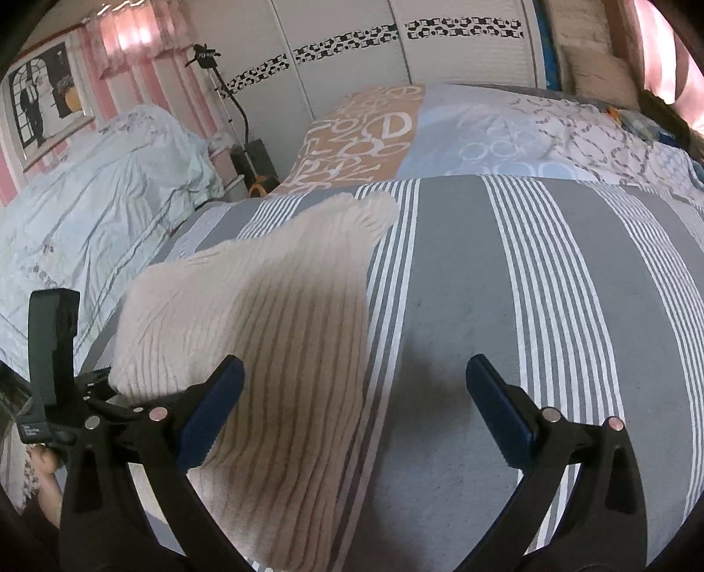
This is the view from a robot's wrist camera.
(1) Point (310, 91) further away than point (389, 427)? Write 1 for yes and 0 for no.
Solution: 1
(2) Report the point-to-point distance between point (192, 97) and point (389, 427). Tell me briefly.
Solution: Somewhere around 10.1 feet.
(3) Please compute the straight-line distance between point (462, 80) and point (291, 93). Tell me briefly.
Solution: Close to 4.8 feet.
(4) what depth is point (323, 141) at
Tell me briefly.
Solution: That's 3.7 feet.
